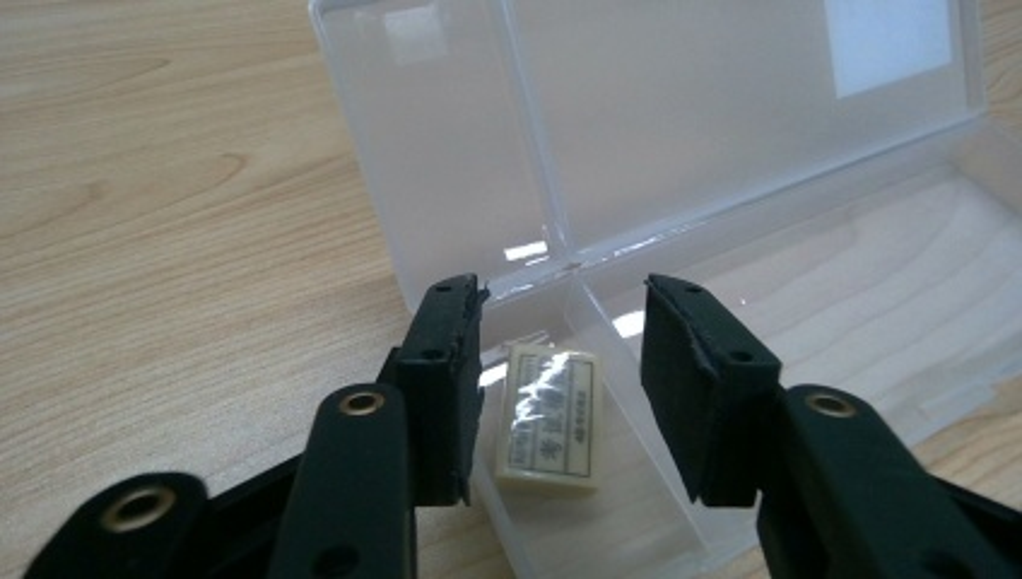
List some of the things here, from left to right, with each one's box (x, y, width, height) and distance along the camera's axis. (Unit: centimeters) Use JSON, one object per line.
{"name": "clear plastic box", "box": [311, 0, 711, 577], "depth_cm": 16.7}
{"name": "white eraser", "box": [497, 345, 106, 150], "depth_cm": 11.9}

